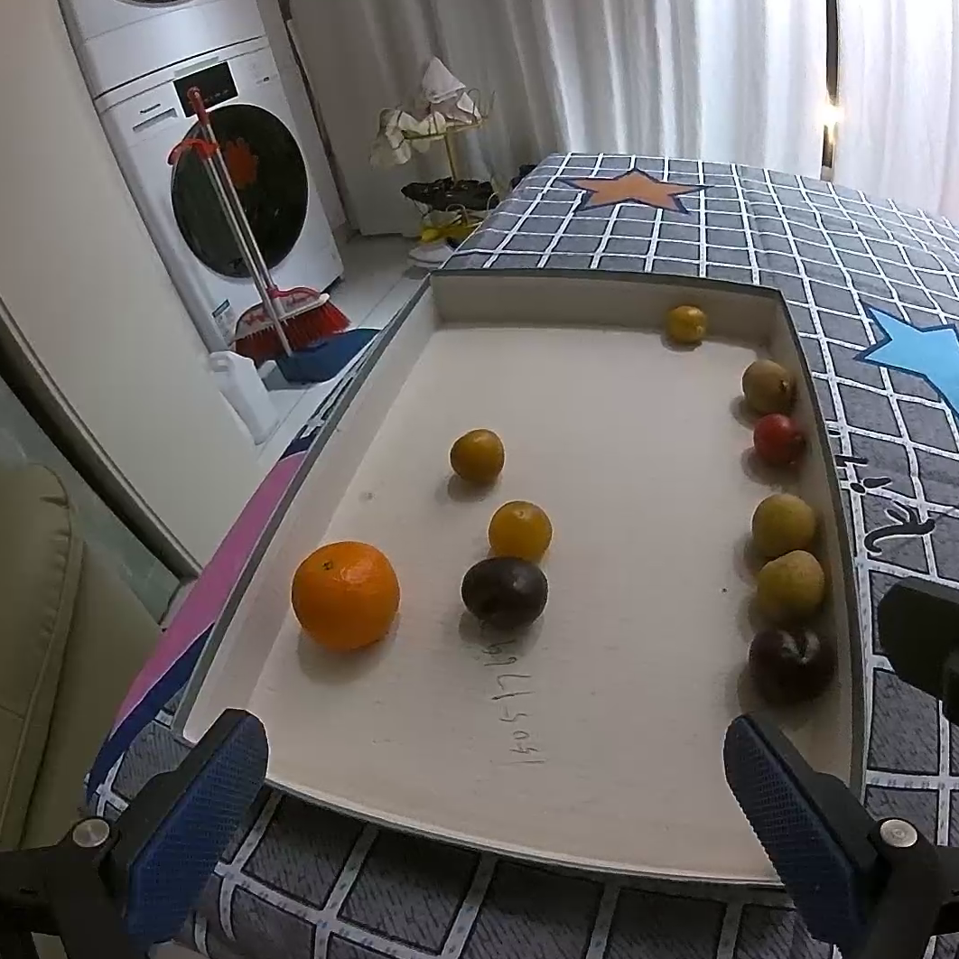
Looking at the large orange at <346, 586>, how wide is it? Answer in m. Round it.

0.04

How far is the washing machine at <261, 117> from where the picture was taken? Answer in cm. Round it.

102

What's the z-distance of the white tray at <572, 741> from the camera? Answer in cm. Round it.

17

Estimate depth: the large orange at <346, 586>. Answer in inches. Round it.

7

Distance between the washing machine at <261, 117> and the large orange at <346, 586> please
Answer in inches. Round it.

60

